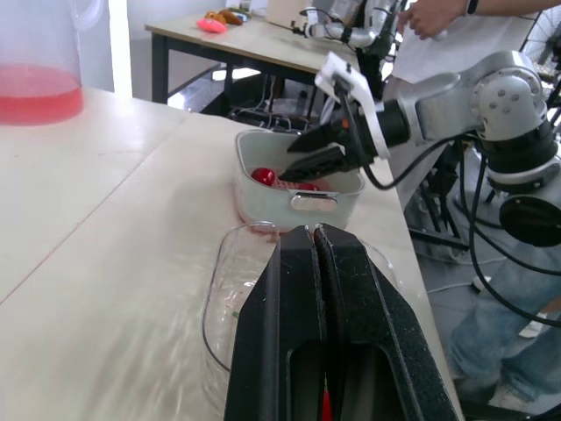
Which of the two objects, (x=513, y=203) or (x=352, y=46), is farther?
(x=352, y=46)

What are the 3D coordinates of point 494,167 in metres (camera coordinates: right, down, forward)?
(0.208, -0.043, 0.332)

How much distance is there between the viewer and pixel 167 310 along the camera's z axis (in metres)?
0.300

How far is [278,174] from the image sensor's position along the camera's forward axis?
50.7 cm

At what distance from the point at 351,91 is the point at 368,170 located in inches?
3.23

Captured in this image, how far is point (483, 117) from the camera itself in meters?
0.301

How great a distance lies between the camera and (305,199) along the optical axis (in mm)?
347

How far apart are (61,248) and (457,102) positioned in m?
0.398

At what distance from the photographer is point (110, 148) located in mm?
510

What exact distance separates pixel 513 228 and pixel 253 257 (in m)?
0.265

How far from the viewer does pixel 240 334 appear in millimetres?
62

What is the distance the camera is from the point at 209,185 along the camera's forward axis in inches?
18.66

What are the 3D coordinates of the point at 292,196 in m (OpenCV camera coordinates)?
(0.011, -0.014, 0.352)

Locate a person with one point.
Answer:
[456,25]

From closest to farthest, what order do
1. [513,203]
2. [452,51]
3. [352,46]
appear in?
[513,203] < [452,51] < [352,46]

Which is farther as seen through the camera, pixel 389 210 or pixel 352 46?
pixel 352 46

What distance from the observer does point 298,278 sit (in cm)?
6.7
